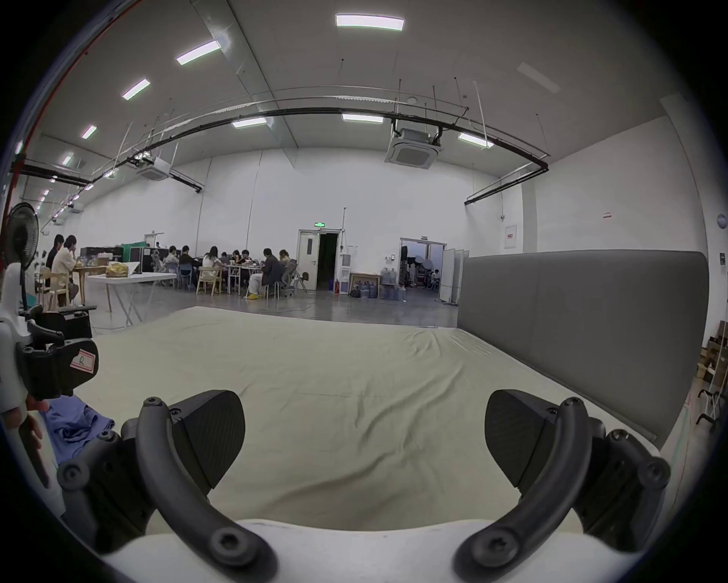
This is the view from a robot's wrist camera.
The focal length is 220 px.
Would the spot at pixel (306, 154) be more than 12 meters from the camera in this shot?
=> No.
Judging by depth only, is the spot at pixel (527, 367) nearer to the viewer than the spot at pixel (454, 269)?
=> Yes.
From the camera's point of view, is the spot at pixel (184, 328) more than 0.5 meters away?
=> Yes.
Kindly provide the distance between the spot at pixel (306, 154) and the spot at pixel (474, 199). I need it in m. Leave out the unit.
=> 6.30
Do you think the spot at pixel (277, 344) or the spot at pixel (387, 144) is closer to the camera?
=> spot at pixel (277, 344)
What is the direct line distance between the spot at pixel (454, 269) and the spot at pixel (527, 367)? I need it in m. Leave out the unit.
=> 6.28
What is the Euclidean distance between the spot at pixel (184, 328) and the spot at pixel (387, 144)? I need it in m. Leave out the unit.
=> 7.90
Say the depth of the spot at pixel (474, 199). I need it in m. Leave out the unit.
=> 6.58
